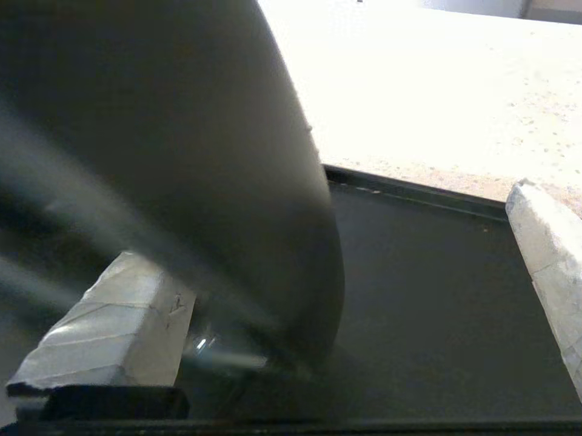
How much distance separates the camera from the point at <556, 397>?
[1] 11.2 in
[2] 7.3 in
2
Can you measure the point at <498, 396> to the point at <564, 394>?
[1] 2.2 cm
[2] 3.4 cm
2
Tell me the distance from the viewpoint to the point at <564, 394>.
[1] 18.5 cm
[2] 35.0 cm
1
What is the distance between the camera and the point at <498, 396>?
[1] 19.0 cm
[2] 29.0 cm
1
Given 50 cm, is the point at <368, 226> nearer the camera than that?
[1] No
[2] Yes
2
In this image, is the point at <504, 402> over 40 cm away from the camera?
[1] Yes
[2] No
2
